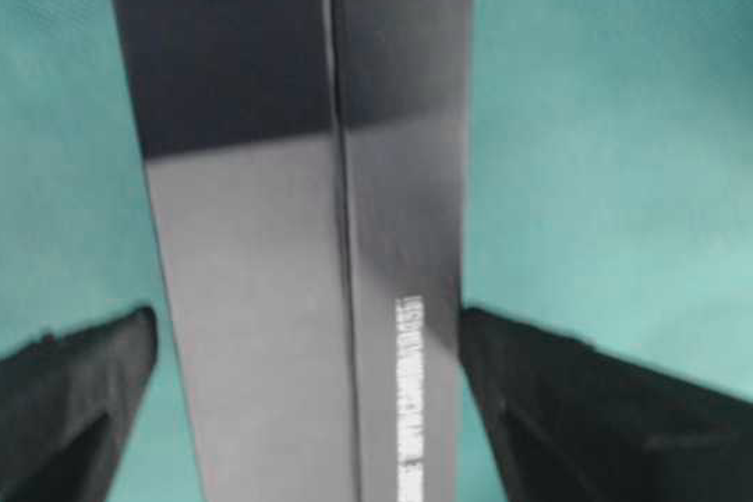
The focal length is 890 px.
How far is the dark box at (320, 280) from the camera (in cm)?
15.6
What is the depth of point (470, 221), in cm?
25.1
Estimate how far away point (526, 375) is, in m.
0.13
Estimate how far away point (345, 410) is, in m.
0.17
